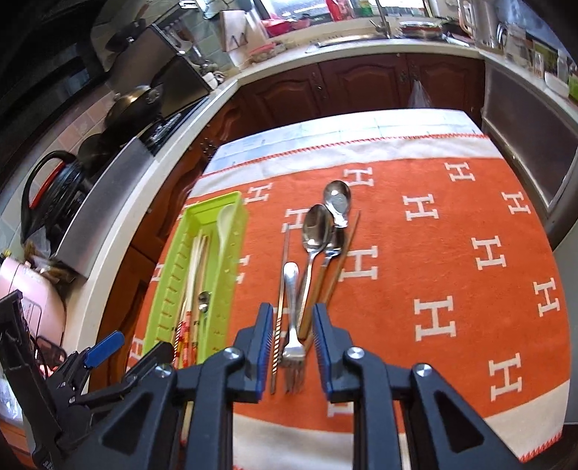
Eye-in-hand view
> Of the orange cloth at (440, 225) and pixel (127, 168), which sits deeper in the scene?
Pixel (127, 168)
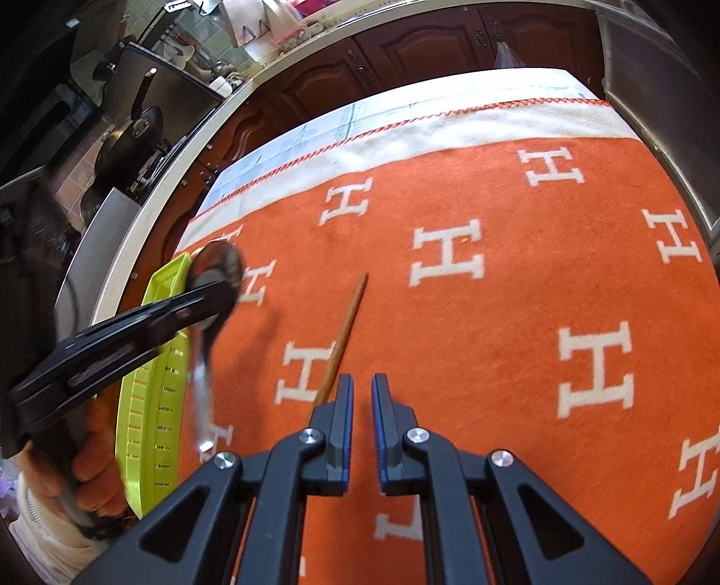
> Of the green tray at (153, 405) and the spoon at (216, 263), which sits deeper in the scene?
The green tray
